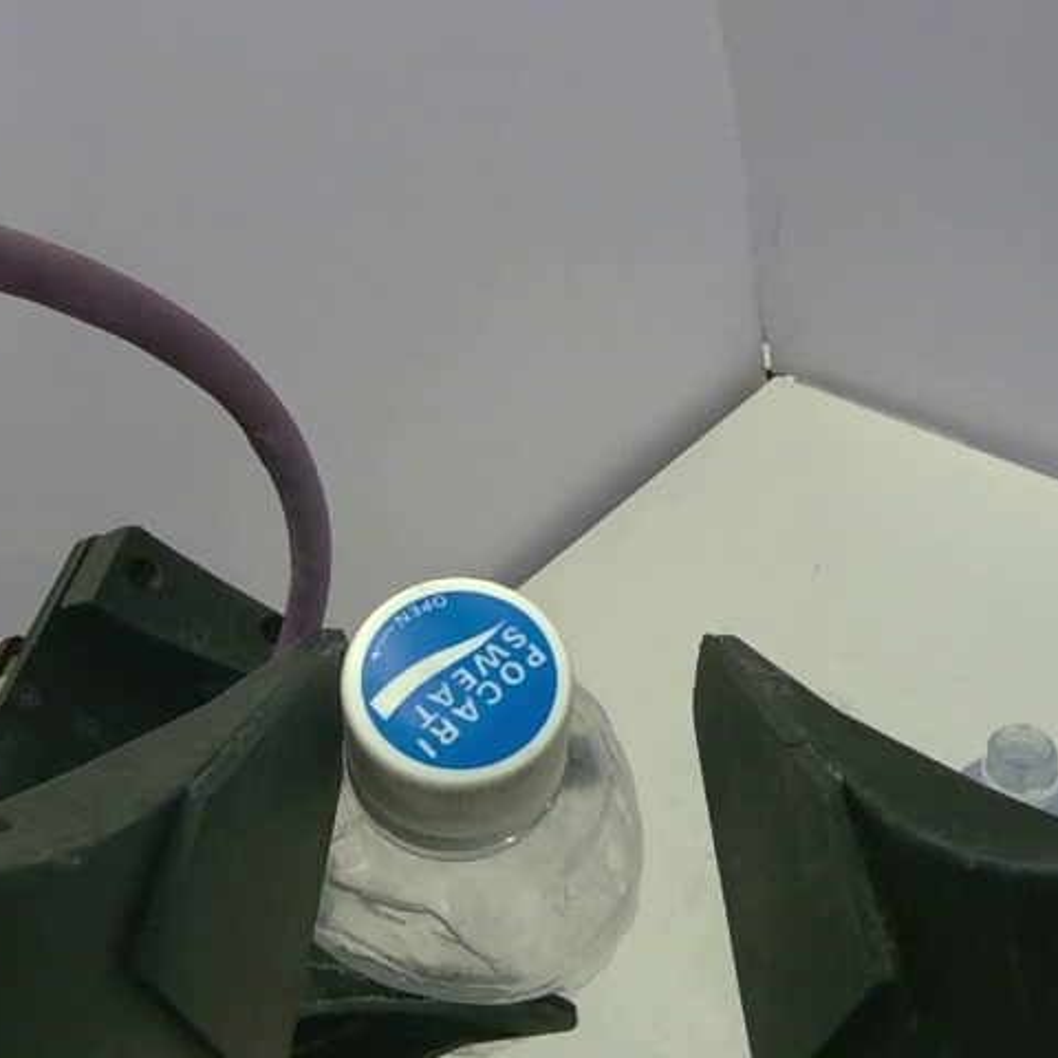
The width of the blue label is 1 inch.
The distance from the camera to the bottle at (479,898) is 6 inches.
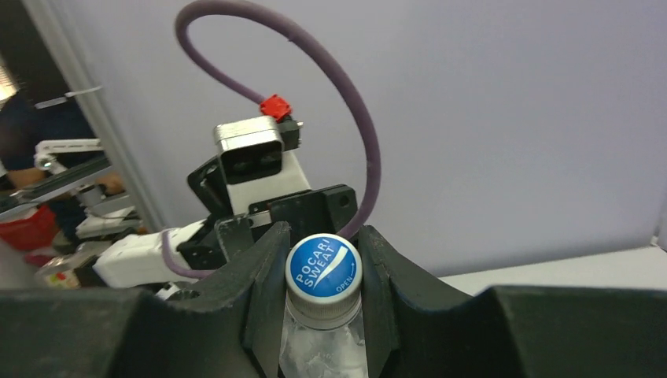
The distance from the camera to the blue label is 5 inches.
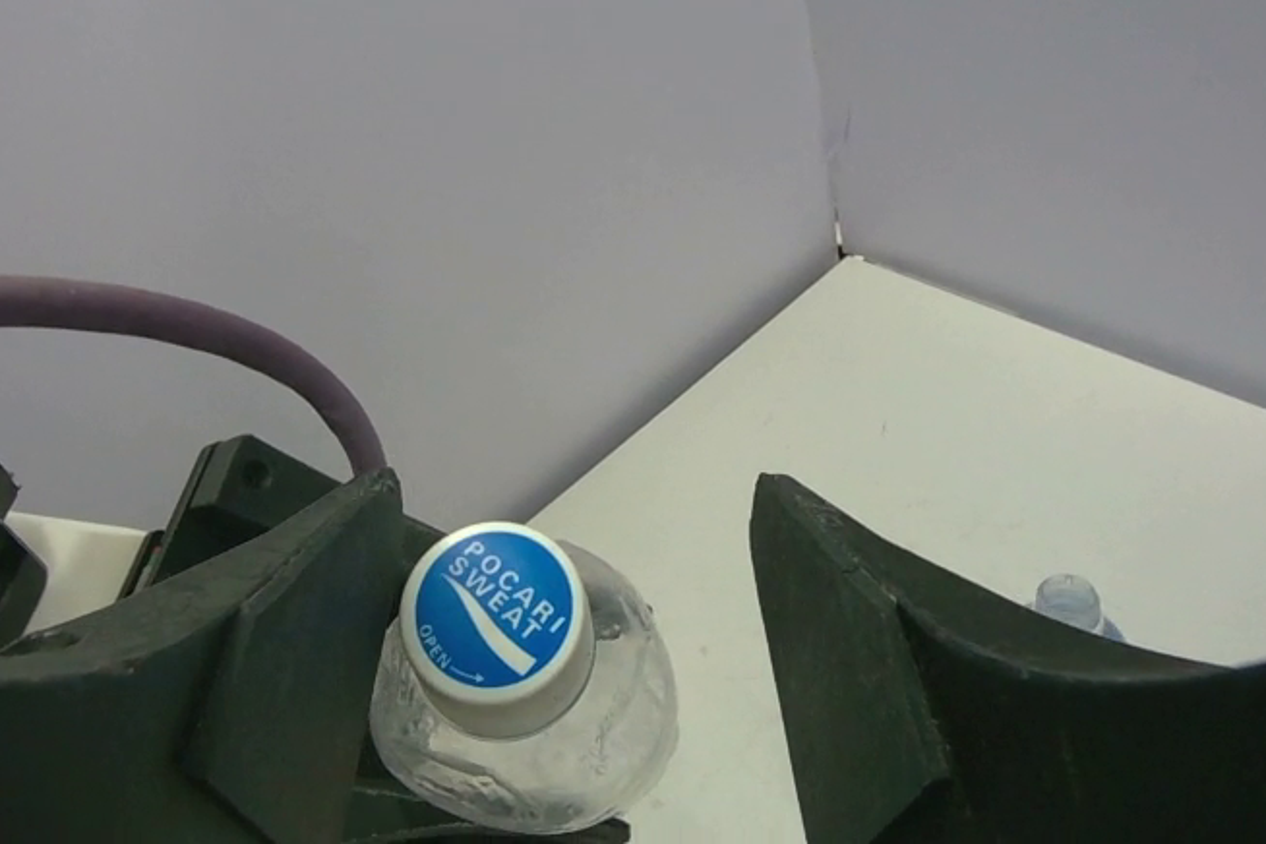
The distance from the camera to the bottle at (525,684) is 5 inches.
